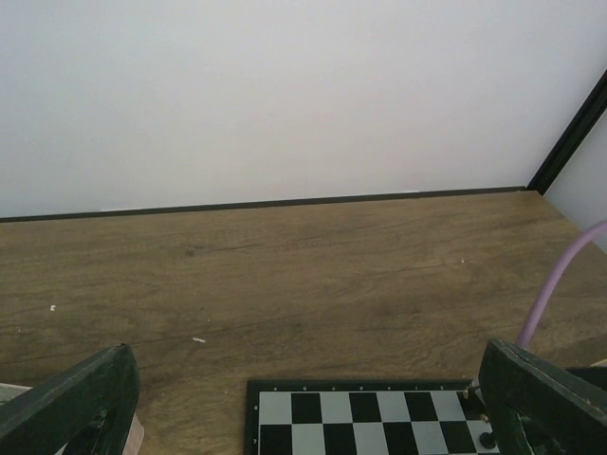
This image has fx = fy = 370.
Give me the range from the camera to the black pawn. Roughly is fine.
38 centimetres

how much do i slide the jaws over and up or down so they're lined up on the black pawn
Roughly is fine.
right 19 centimetres / down 29 centimetres

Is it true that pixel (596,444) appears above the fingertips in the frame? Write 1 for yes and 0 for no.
0

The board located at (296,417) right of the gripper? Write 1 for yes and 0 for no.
0

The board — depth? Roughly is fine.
38 centimetres

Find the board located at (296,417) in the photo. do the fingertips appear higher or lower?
higher

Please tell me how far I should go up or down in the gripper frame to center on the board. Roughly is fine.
down 26 centimetres

